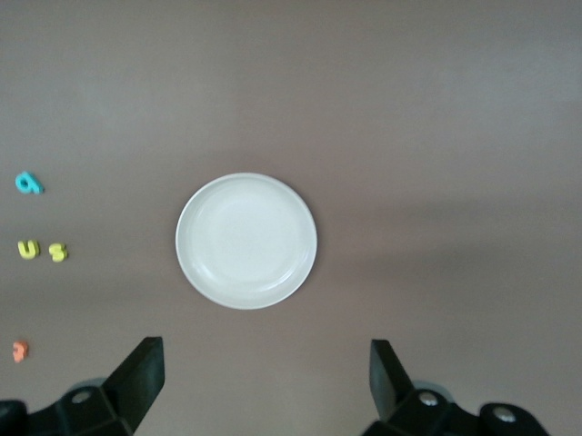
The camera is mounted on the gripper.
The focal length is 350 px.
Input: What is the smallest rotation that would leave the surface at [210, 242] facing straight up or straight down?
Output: approximately 7°
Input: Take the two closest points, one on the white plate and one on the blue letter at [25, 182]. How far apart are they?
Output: approximately 7.9 inches
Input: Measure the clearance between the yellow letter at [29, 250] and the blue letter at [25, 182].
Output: approximately 2.8 inches
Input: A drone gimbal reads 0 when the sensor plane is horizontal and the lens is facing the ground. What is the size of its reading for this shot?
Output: approximately 12°
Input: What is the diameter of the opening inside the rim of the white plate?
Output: approximately 7.5 inches
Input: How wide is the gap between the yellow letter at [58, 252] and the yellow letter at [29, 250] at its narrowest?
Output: approximately 0.7 inches
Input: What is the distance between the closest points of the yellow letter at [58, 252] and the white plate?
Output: approximately 6.8 inches
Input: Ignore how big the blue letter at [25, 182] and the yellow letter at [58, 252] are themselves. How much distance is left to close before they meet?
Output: approximately 3.0 inches
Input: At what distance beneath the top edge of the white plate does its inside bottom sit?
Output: approximately 0.7 inches
